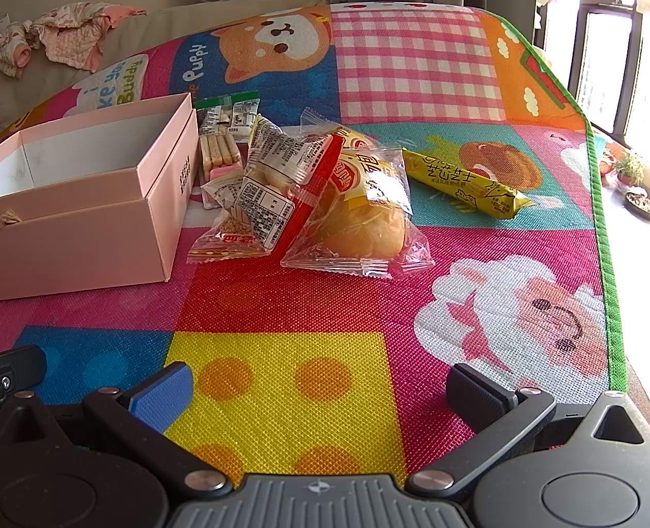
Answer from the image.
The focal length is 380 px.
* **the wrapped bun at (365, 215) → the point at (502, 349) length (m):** 0.093
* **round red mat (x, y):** not in frame
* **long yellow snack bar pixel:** (464, 181)
